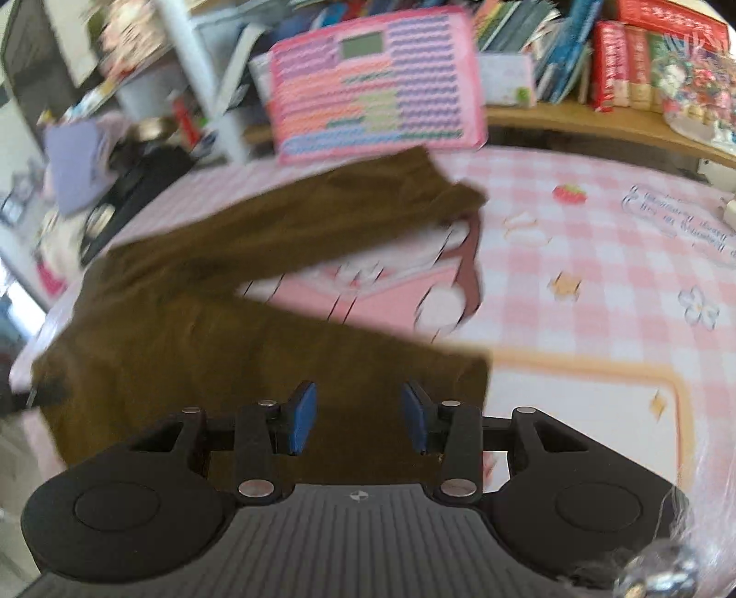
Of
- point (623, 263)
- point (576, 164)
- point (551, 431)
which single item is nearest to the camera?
point (551, 431)

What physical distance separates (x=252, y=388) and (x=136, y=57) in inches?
28.59

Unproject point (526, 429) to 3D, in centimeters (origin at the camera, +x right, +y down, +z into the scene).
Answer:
(4.3, 3.1, 7.5)

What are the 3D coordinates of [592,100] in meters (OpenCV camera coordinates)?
(0.344, -0.300, 0.342)

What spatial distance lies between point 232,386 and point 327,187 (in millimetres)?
254

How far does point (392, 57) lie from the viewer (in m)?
0.38

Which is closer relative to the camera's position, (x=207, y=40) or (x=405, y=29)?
(x=405, y=29)

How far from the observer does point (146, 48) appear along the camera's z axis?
0.45 metres

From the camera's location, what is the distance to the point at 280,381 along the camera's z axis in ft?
0.70

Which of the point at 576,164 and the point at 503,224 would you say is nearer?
the point at 503,224

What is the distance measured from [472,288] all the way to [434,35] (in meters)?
0.36

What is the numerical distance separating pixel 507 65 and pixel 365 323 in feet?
1.32

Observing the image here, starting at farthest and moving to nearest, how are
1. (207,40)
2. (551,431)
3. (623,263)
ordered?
(207,40) > (623,263) > (551,431)

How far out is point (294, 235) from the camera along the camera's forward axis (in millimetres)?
291

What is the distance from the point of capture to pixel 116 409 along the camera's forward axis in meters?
0.23

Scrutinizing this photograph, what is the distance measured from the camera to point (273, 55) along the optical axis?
43.6 centimetres

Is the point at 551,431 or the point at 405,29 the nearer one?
the point at 551,431

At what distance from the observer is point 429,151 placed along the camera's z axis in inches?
16.45

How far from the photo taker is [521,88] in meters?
0.36

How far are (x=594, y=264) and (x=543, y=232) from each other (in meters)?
0.06

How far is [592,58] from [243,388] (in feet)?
1.88

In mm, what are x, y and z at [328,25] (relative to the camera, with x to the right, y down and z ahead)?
(-45, -452, 413)

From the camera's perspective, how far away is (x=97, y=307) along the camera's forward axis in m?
0.33
